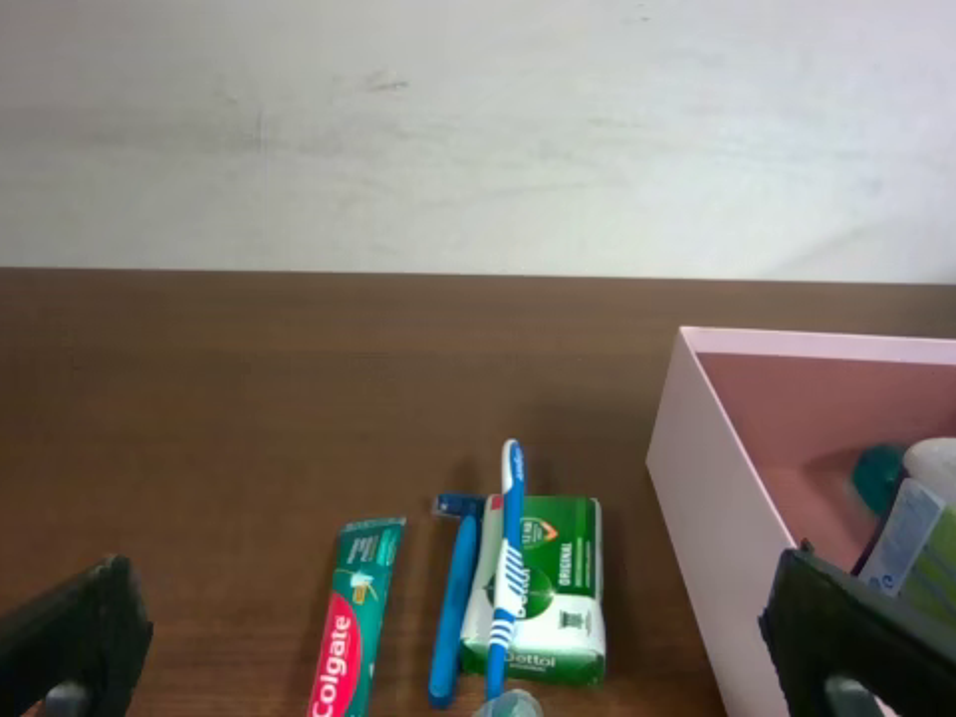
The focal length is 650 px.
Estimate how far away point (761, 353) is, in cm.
34.2
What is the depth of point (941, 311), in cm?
59.9
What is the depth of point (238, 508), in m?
0.342
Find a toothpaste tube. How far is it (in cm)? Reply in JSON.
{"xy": [369, 538], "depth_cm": 31.1}
